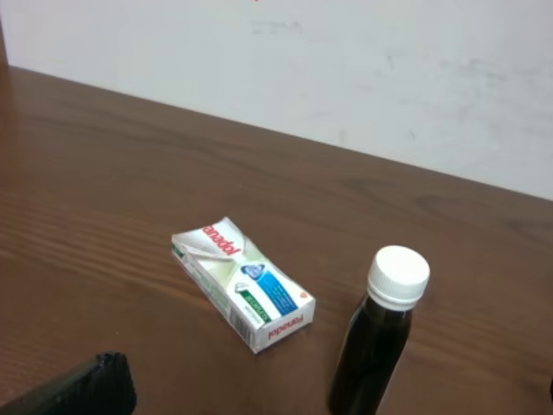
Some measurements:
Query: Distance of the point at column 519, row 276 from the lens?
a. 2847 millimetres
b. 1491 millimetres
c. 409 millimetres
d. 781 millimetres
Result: c.
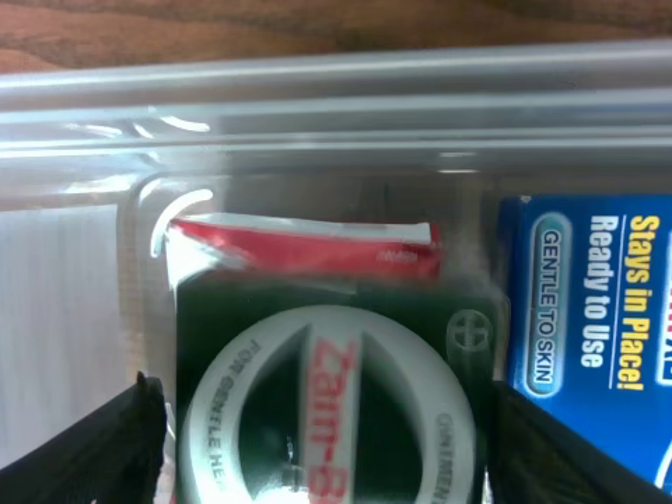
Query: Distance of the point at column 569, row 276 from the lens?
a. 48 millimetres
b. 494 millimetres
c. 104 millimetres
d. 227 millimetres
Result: c.
